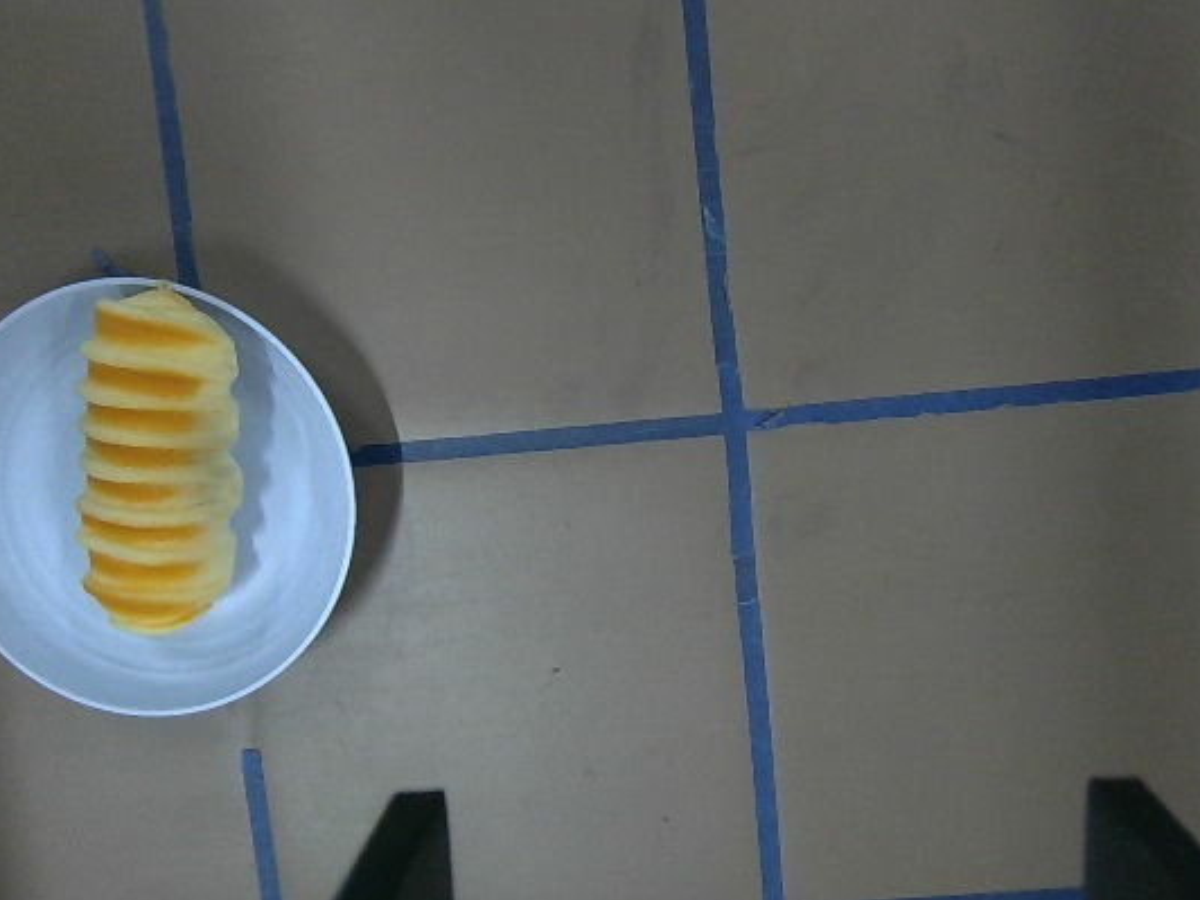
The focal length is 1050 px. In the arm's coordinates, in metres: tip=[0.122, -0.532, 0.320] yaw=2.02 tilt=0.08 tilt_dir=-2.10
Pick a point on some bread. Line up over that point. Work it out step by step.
Bread: at (156, 459)
Spot straight below the gripper: (748, 532)
Error right in the picture ≈ -0.253 m
Error up in the picture ≈ 0.042 m
Picture right, in the arm's axes = (cos(yaw), sin(yaw)) = (cos(2.02), sin(2.02)) = (-0.434, 0.901)
Picture up, in the arm's axes = (-sin(yaw), cos(yaw)) = (-0.901, -0.434)
Move = error right * picture right + error up * picture up = -0.253 * (-0.434, 0.901) + 0.042 * (-0.901, -0.434) = (0.072, -0.246) m
Target = tip + move = (0.122, -0.532) + (0.072, -0.246) = (0.194, -0.778) m
Distance to move = sqrt(0.072^2 + (-0.246)^2) = 0.256 m
Already lined up (within 0.02 m)? 0.256 >= 0.02, so no
